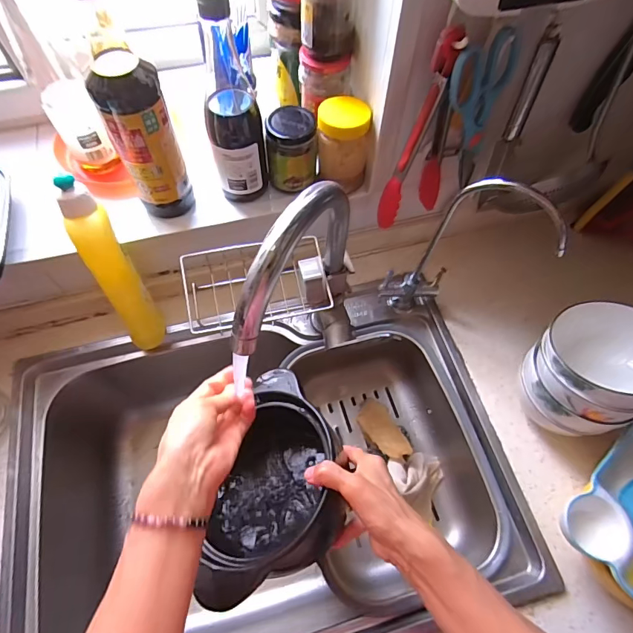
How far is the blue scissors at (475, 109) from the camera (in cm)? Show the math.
Edges: (518, 31), (459, 178)
Actual size parallel to the image plane ≈ 18.3 cm
Apparent size = √((518 − 459)² + (178 − 31)²) = 158 px
Focal length ≈ 420 px
Distance from the camera = focal length × actual size ÷ apparent size = 420 × 18.3 ÷ 158 = 48.6 cm
